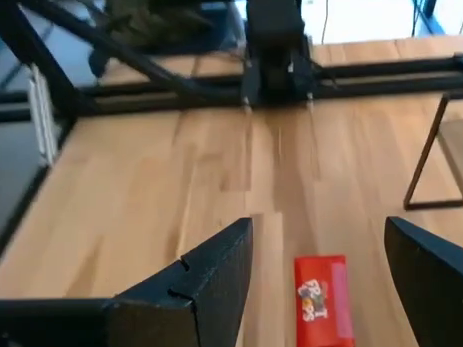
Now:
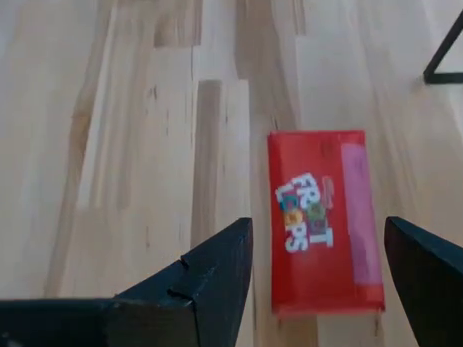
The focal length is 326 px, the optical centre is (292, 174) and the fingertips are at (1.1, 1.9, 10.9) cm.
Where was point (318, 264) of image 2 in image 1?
[320, 327]
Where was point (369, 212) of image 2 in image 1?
[346, 301]
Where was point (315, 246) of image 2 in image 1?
[318, 318]
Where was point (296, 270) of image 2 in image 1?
[308, 330]
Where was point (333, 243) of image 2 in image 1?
[327, 316]
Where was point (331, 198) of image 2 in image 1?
[326, 293]
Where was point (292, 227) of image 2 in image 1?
[306, 308]
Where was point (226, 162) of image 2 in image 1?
[267, 270]
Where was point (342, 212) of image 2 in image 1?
[332, 300]
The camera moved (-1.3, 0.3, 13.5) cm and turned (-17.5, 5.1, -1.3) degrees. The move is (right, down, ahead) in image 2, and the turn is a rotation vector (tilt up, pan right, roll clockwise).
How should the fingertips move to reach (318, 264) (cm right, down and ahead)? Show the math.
In image 1: (320, 327)
Lens distortion: small
Without the rotation = (320, 327) rotated by (17.5, -5.1, 1.3) degrees = (287, 218)
Shift in y = 218 - 264 = -46 px
Pixels from centre = 218 - 174 = 44 px
Depth = (focal length * move down - pixels from centre * move ahead) / shift = (326 * 0.3 - 44 * 13.5) / (-46) = (97.8 - 594) / (-46) = -496.2 / (-46) = 10.8 cm
Right of the camera = (x - centre x) * depth / focal length = (318 - 292) * 10.8 / 326 = 0.9 cm
Down from the camera = (y - centre y) * depth / focal length = (264 - 174) * 10.8 / 326 = 3.0 cm
Offset = (right, down, depth) - fingertips = (0.9, 3.0, 10.8) - (1.1, 1.9, 10.9) = (-0.2, 1.1, -0.1) cm
Is that point where the fingertips would close? maybe
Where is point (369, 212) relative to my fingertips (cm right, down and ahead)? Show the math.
In image 1: (346, 301)
Lens distortion: small
Without the rotation = (346, 301) rotated by (17.5, -5.1, 1.3) degrees = (312, 196)
Shift in x = 312 - 369 = -57 px
Pixels from centre = 312 - 292 = 20 px
Depth = (focal length * move right - pixels from centre * move ahead) / shift = (326 * (-1.3) - 20 * 13.5) / (-57) = (-423.8 - 270) / (-57) = -693.8 / (-57) = 12.2 cm
Right of the camera = (x - centre x) * depth / focal length = (369 - 292) * 12.2 / 326 = 2.9 cm
Down from the camera = (y - centre y) * depth / focal length = (212 - 174) * 12.2 / 326 = 1.4 cm
Offset = (right, down, depth) - fingertips = (2.9, 1.4, 12.2) - (1.1, 1.9, 10.9) = (1.8, -0.5, 1.3) cm
Is that point where the fingertips would close? maybe
